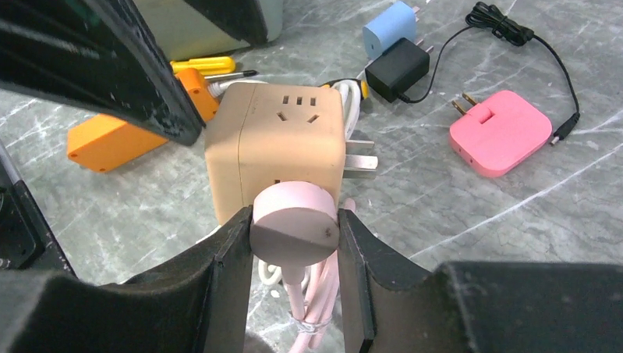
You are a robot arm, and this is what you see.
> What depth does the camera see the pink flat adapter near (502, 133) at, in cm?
26.5cm.
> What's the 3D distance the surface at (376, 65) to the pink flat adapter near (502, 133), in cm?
12.2cm.
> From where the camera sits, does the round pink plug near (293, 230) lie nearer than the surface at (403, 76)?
Yes.
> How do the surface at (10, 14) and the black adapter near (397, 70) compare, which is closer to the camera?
The surface at (10, 14).
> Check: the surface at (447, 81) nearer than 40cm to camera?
Yes.
